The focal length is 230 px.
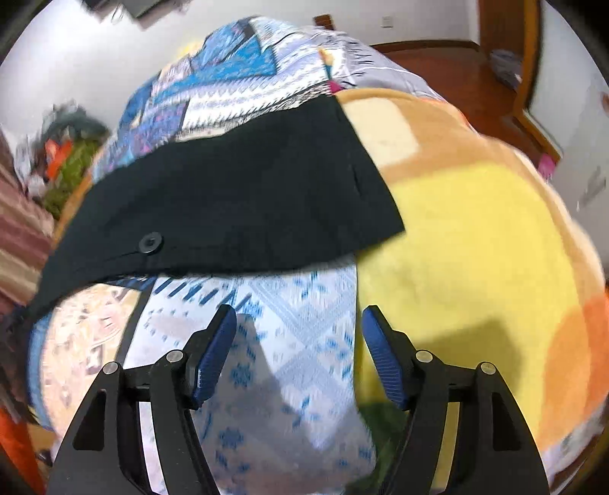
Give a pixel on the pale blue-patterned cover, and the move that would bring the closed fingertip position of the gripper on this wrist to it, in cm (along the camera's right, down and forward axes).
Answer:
[273,342], offset (-1.4, 1.1, -1.1)

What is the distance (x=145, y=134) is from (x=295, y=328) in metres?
0.390

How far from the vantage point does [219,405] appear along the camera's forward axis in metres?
0.093

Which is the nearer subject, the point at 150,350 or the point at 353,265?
the point at 150,350

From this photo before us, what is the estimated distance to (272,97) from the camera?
278 millimetres

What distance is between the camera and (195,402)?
60 millimetres

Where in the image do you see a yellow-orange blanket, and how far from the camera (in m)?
[475,247], 0.108 m

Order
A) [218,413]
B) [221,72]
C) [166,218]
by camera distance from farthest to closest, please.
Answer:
[221,72]
[166,218]
[218,413]

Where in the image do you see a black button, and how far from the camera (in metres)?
(151, 242), 0.142 metres

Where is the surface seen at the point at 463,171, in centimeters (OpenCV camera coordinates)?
(11.1, -5.5, 12.2)

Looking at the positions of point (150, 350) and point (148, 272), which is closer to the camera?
point (150, 350)

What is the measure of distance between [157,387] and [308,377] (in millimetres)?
78

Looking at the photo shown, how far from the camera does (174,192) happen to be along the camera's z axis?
17.6cm

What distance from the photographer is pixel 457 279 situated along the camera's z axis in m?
0.110

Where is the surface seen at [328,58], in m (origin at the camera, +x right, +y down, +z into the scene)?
(0.051, -0.325, 0.290)

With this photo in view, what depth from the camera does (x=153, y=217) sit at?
0.161 m

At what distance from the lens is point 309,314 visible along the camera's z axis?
5.09 inches

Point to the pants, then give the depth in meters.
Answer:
[236,205], 0.160 meters

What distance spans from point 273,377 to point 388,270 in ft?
0.291

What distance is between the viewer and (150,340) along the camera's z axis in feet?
0.342

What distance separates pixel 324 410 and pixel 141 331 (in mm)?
109
